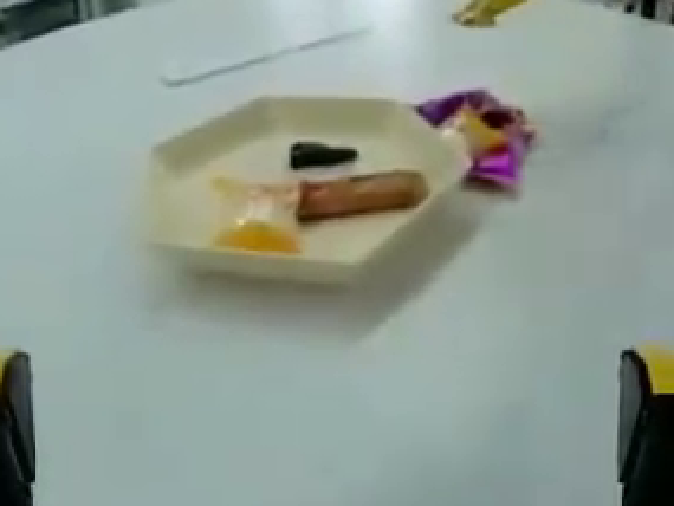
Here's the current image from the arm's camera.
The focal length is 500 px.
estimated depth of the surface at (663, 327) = 226 mm
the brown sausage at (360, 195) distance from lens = 314 mm
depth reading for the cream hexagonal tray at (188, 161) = 364 mm
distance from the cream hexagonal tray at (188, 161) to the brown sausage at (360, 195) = 141 mm
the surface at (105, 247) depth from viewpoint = 312 mm
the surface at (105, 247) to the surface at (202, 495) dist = 193 mm
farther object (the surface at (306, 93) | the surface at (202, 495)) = The surface at (306, 93)
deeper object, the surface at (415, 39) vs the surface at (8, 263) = The surface at (415, 39)
